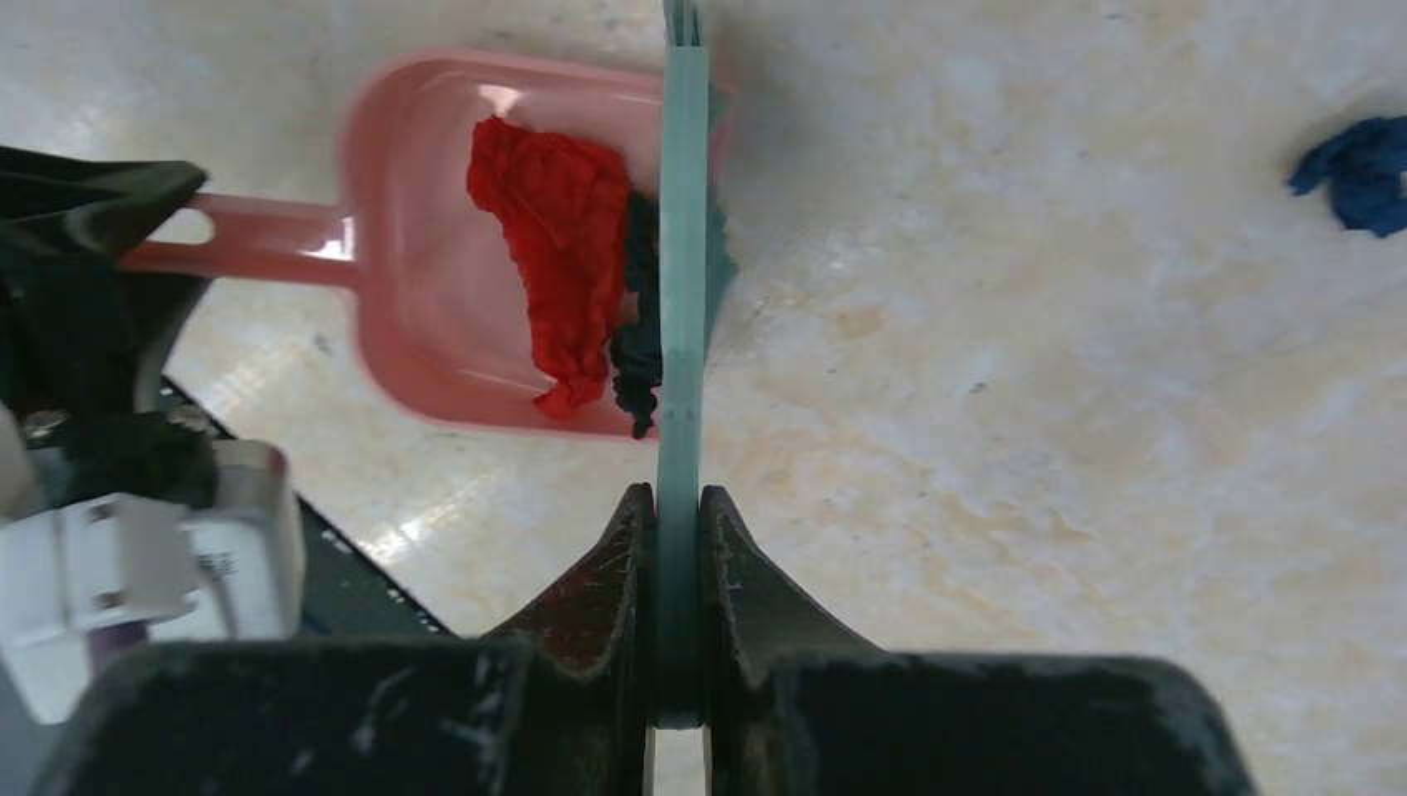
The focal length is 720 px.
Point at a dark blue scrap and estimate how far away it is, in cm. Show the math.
Pixel: (1364, 171)
Edge pixels: (1346, 128), (1346, 228)
Span in the image = 228 - 128 = 100 px
Real span ≈ 3.3 cm
Depth = focal length × real span / span in the image = 720 × 3.3 / 100 = 23.8 cm
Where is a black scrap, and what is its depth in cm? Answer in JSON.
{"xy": [636, 332], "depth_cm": 27.1}
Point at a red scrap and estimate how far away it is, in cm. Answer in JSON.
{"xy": [556, 249], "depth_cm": 25.6}
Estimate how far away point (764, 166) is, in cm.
25.6
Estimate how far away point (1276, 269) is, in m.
0.254
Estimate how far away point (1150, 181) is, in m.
0.244
